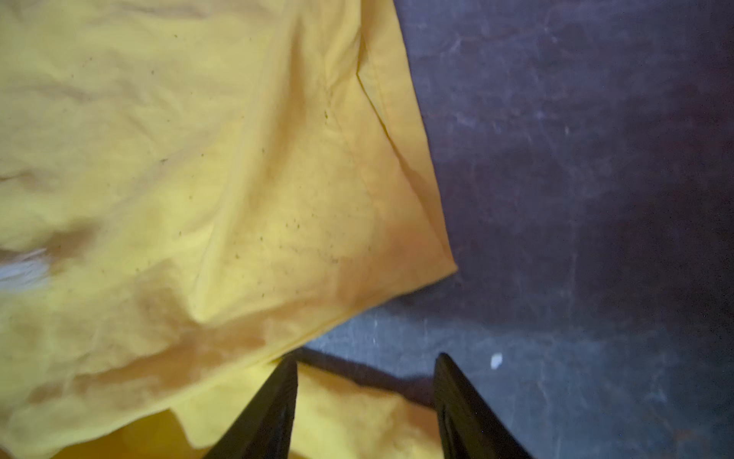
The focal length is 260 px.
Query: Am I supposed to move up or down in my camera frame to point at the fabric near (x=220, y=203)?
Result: Up
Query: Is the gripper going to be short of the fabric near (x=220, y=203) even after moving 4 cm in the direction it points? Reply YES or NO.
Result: YES
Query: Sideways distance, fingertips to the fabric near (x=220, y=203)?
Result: Left by 8.3 cm
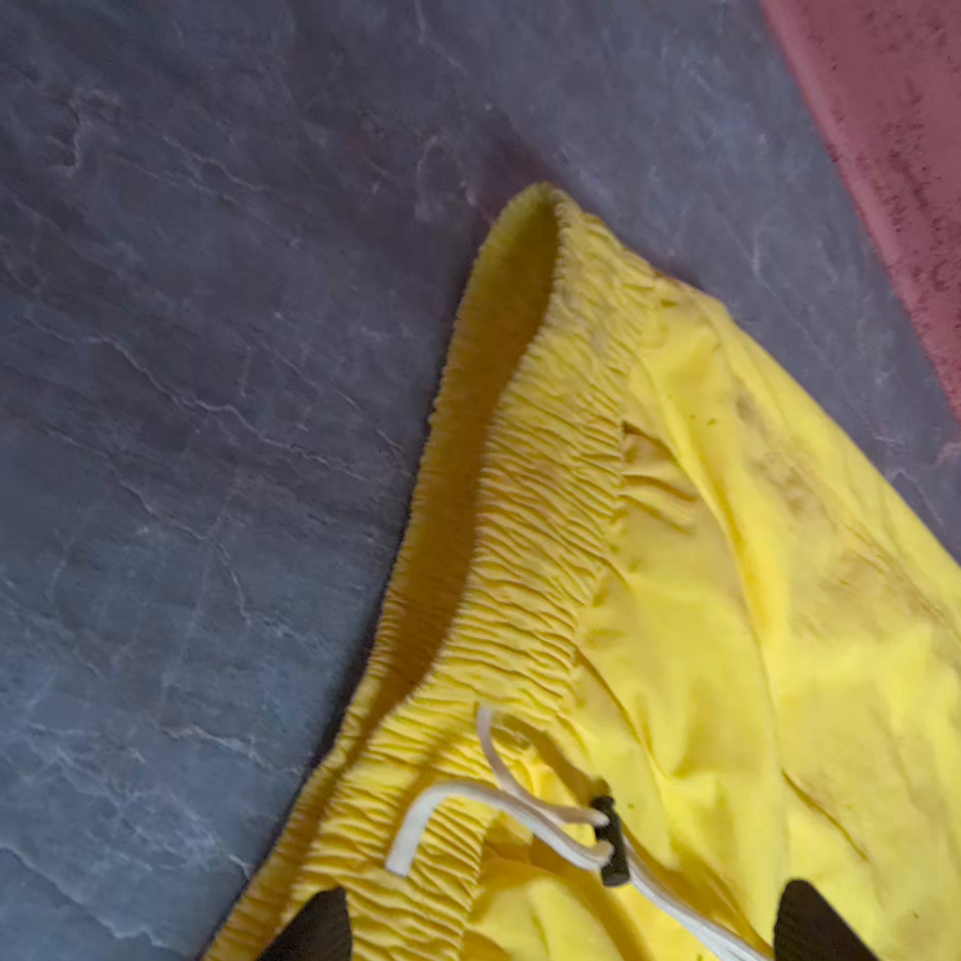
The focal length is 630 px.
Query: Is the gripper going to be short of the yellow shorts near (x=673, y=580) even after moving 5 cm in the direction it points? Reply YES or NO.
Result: YES
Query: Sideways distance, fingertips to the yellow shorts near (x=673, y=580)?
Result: Right by 3.8 cm
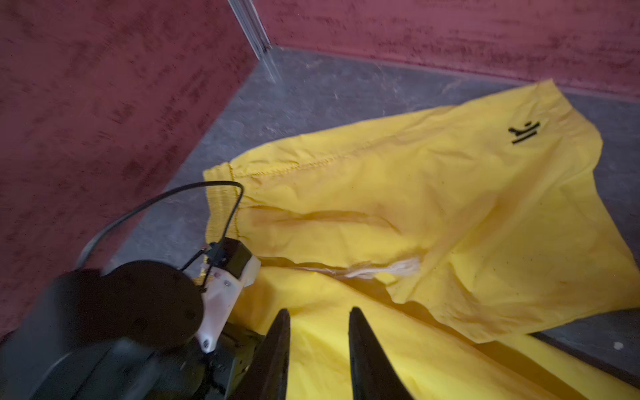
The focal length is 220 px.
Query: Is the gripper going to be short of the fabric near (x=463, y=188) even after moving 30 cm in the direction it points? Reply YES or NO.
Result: NO
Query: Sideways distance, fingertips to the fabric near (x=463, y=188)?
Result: Right by 19.6 cm
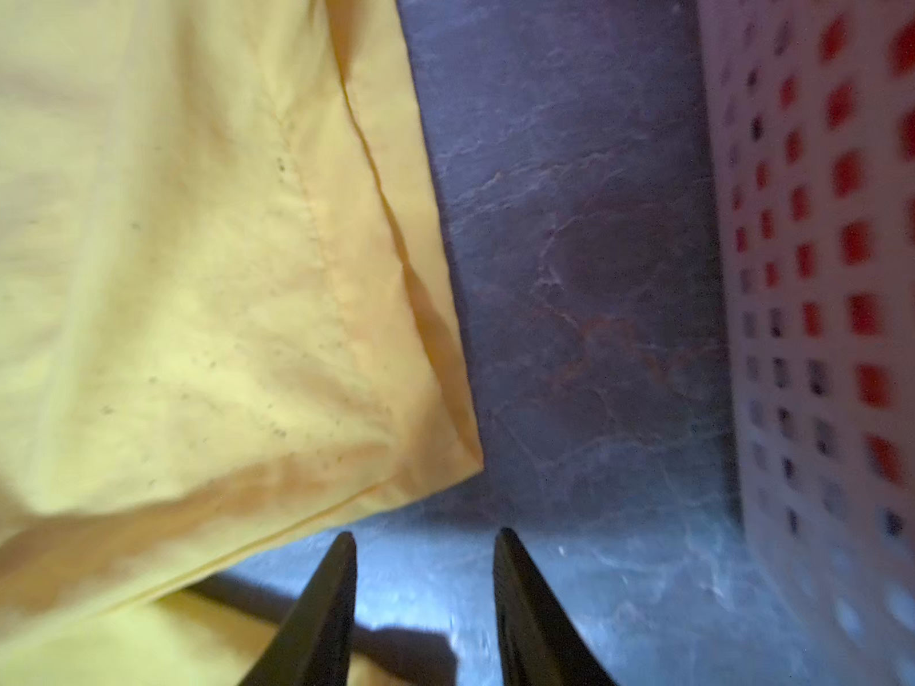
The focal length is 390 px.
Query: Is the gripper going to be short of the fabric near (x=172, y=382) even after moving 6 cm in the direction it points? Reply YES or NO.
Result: NO
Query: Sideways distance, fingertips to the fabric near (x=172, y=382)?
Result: Left by 7.6 cm
